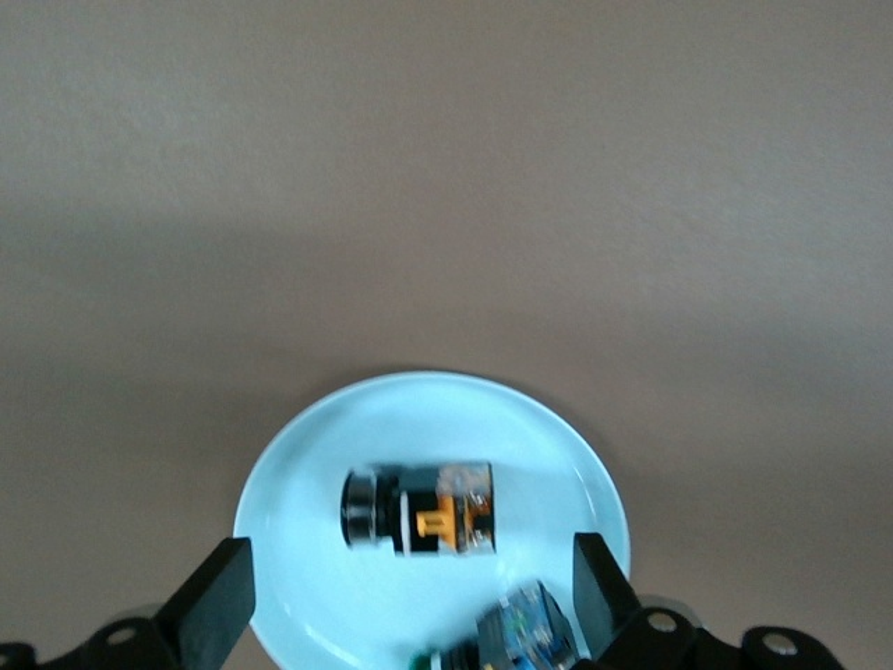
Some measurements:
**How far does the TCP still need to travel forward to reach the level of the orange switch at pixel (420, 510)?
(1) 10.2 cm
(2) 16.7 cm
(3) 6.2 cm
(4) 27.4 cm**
3

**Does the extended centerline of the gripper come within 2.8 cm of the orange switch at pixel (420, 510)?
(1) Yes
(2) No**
1

